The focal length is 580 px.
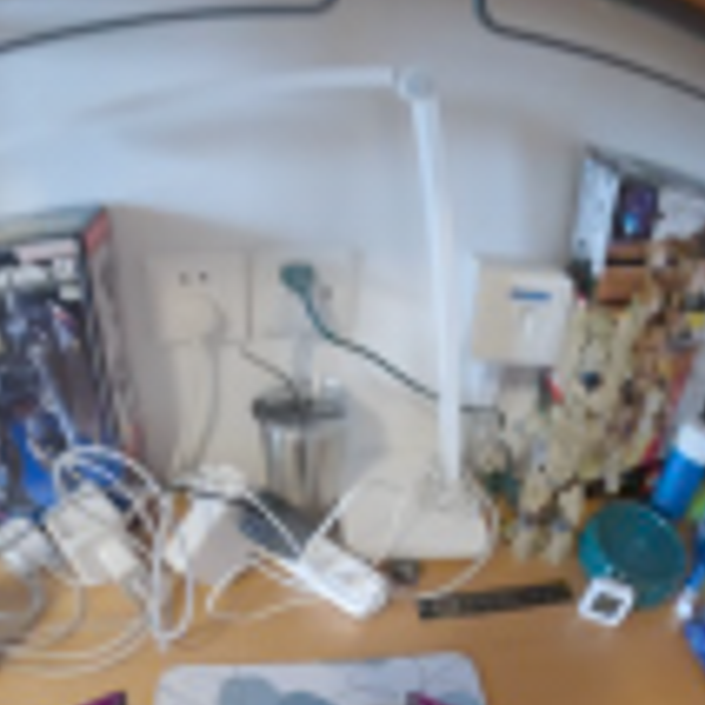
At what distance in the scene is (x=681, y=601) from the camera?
18.81 inches

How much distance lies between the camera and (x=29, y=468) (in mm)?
485

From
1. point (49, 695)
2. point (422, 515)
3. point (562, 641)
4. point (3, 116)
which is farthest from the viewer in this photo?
point (422, 515)

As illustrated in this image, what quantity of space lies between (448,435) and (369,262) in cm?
17.3

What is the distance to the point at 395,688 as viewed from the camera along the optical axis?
0.41m

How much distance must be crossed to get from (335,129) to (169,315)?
0.733 ft

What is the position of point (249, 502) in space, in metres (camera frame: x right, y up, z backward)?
(-0.079, -0.115, -0.435)

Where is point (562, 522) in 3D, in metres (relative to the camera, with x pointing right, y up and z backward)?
(0.210, -0.154, -0.529)

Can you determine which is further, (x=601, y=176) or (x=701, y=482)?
(x=701, y=482)

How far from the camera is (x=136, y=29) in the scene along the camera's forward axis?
0.40m

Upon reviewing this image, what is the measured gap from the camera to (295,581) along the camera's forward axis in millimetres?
497

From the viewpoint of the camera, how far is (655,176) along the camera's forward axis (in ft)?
1.48

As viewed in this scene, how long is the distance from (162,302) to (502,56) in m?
0.38

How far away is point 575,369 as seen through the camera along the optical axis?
0.44 m

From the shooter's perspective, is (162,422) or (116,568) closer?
(116,568)

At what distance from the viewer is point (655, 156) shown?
0.50 metres

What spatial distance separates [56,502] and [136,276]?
0.23 m

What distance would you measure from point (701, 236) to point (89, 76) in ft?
1.78

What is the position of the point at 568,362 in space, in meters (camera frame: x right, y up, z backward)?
(0.179, -0.001, -0.459)

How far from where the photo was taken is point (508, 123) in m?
0.48

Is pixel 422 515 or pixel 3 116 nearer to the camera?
pixel 3 116

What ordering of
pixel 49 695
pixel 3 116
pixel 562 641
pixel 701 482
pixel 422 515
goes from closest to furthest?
pixel 49 695, pixel 3 116, pixel 562 641, pixel 422 515, pixel 701 482

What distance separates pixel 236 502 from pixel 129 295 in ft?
0.71
